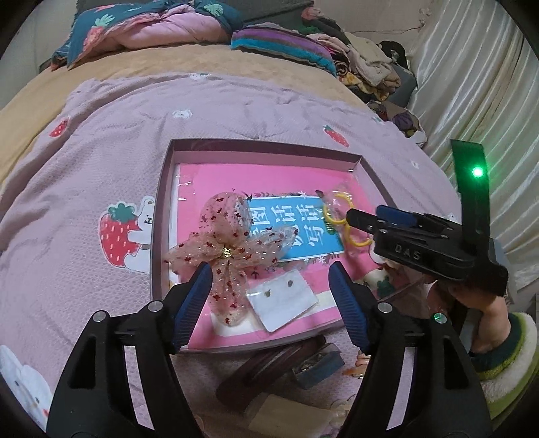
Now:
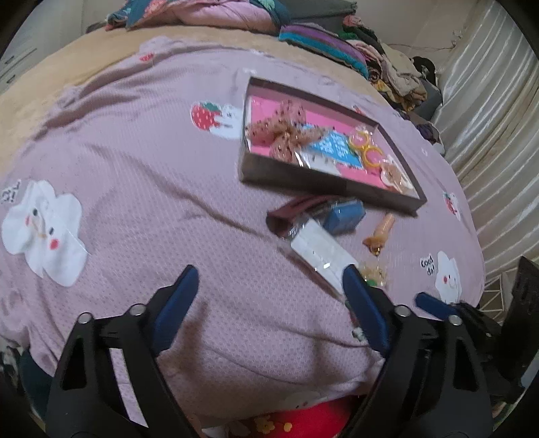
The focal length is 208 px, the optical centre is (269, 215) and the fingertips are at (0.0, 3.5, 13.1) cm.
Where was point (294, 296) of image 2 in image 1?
out of view
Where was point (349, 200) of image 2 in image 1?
[323, 355]
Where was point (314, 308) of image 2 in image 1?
out of view
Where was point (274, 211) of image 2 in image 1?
[222, 386]
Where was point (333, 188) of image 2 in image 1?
[300, 340]
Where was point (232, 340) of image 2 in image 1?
out of view
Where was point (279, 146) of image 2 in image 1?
[215, 291]
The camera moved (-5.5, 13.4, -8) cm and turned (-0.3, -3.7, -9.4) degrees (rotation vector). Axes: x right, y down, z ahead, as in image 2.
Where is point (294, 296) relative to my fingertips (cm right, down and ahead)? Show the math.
Same point in image 1: out of view, so can't triangulate
Depth by eye ≈ 16.9 cm
Right of the camera ≈ 2.2 cm
Down from the camera ≈ 7.1 cm
From the fingertips = (right, down, depth) − fingertips = (2.2, 7.1, 16.9) − (0.0, 3.5, 13.1) = (2.2, 3.6, 3.8) cm
Between the fingers? no
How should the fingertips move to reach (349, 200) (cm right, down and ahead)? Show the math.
Same point in image 1: (323, 355)
Lens distortion: too large to triangulate
Depth by eye ≈ 21.4 cm
Right of the camera ≈ 8.8 cm
Down from the camera ≈ -1.5 cm
From the fingertips = (right, down, depth) − fingertips = (8.8, -1.5, 21.4) − (0.0, 3.5, 13.1) = (8.8, -5.0, 8.3) cm
Between the fingers? no
